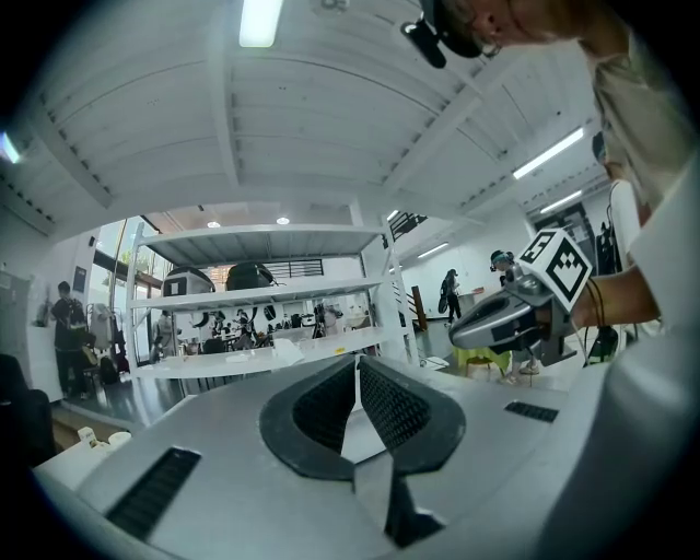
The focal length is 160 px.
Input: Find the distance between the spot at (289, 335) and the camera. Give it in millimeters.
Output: It's roughly 1712 millimeters from the lens.
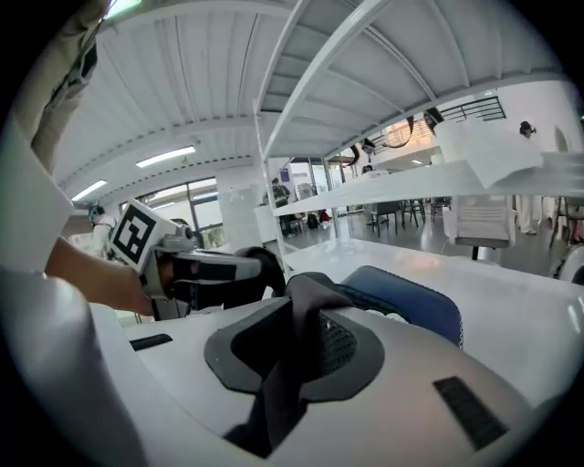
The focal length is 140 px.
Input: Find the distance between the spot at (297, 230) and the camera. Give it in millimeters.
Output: It's roughly 4205 millimeters from the lens.
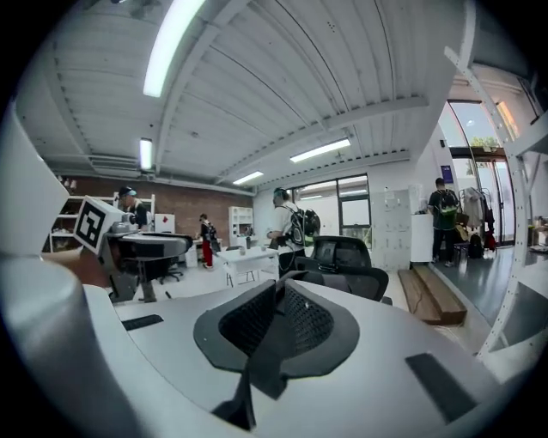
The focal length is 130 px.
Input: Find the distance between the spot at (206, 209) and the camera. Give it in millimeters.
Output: It's roughly 4477 millimeters from the lens.
